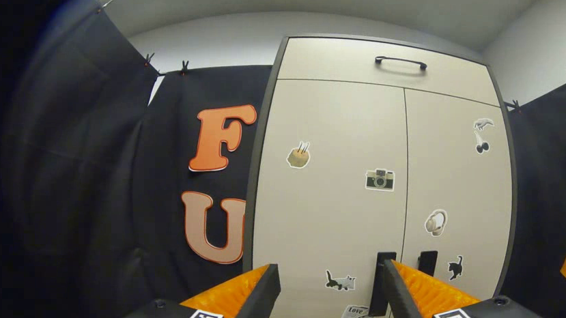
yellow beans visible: N
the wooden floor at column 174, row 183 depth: not in view
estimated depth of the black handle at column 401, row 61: 38.4 centimeters
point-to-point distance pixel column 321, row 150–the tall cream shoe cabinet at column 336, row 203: 10.4 centimeters
